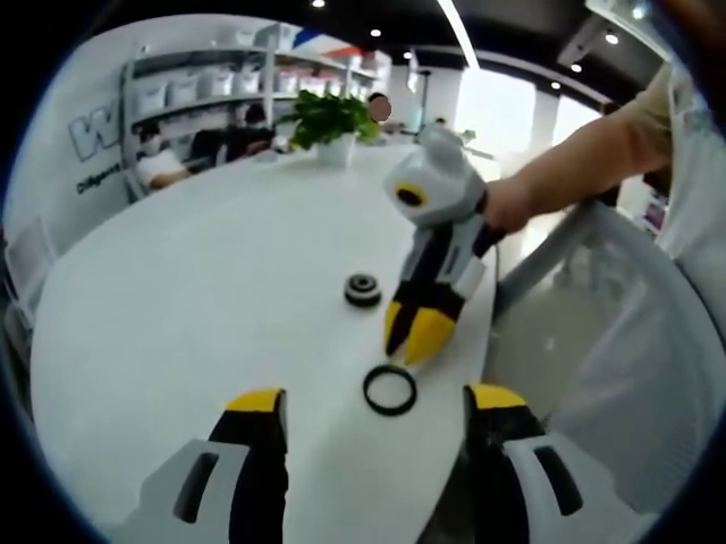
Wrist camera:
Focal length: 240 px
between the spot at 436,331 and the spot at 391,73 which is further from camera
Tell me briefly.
The spot at 391,73, by depth.

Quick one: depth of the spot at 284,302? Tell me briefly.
I'd estimate 263 millimeters.

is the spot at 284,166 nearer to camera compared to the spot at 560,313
Yes

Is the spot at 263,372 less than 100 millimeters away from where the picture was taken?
No

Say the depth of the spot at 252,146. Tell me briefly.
1572 millimeters.

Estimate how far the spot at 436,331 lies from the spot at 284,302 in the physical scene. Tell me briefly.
Roughly 174 millimeters in a straight line.

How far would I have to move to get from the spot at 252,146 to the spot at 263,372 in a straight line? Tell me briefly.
~1997 millimeters

